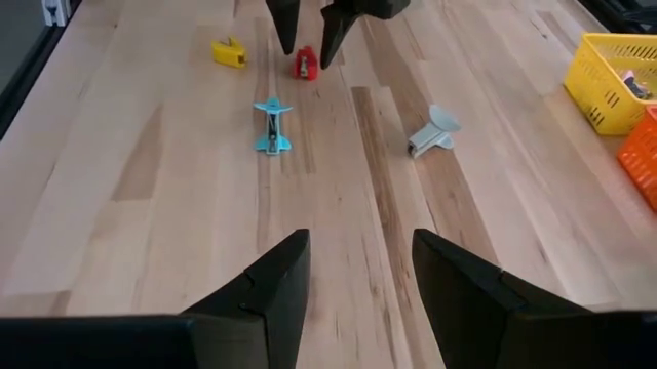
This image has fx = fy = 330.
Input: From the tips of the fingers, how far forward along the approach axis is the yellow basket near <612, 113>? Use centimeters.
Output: 24.2 centimeters.
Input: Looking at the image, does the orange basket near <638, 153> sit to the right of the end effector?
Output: Yes.
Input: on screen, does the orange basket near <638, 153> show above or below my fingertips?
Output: Above.
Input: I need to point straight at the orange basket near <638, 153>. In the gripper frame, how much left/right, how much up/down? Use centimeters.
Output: Right: 27.5 centimeters, down: 2.6 centimeters.
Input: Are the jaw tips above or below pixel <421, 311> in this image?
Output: Above.
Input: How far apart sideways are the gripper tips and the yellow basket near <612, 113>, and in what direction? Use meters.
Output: Right: 0.269 meters.
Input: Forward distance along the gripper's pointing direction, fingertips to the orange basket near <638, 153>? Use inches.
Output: 8.1 inches.
